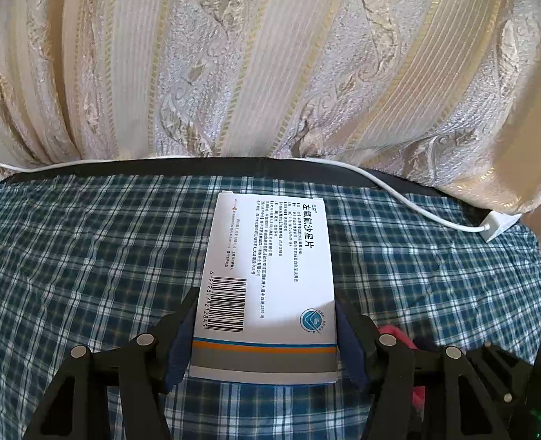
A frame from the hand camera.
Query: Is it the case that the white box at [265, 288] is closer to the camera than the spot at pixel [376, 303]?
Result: Yes
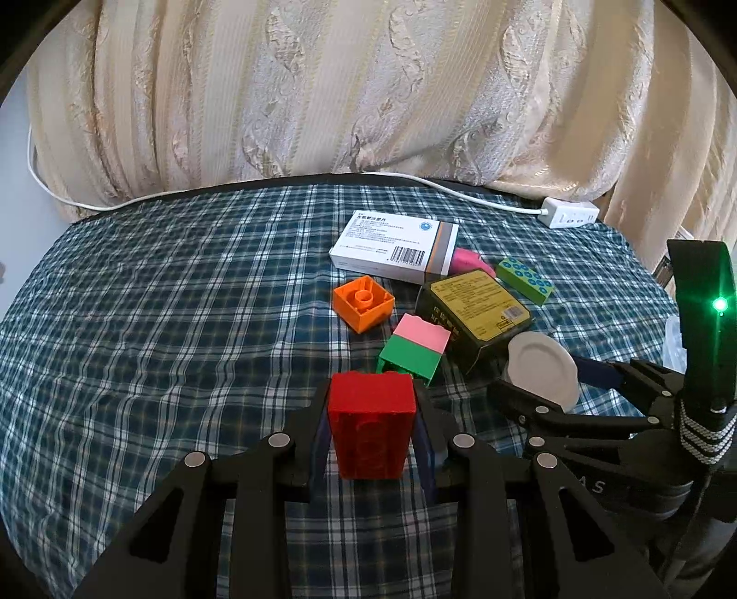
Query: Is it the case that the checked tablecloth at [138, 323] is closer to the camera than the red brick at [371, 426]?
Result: No
